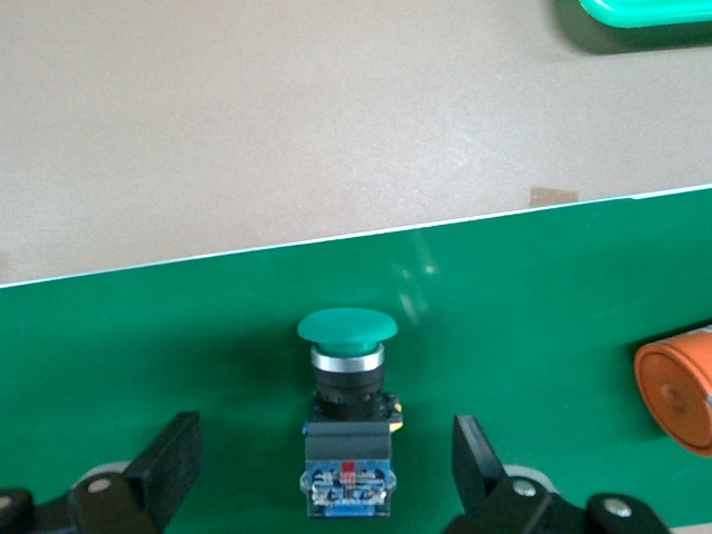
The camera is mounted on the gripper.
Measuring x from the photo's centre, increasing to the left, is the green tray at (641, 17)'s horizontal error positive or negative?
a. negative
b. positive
a

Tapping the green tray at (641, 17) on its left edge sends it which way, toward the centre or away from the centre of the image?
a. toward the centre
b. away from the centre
b

